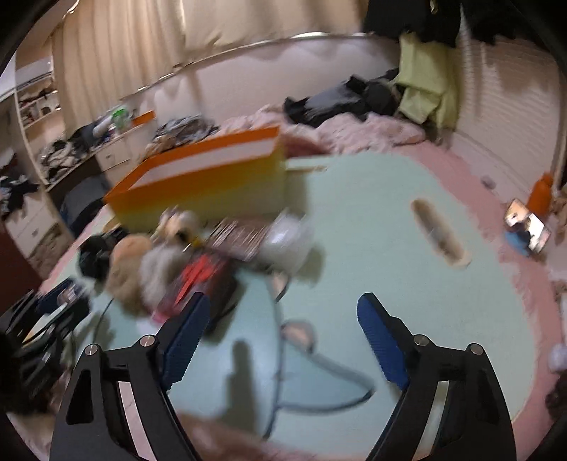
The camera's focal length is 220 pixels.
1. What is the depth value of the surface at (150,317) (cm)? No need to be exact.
Its depth is about 14 cm.
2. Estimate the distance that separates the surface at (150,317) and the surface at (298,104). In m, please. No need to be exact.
Estimated: 1.06 m.
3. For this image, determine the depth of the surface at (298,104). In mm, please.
913 mm or so.
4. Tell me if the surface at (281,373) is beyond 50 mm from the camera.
Yep
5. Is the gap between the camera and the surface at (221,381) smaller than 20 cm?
Yep
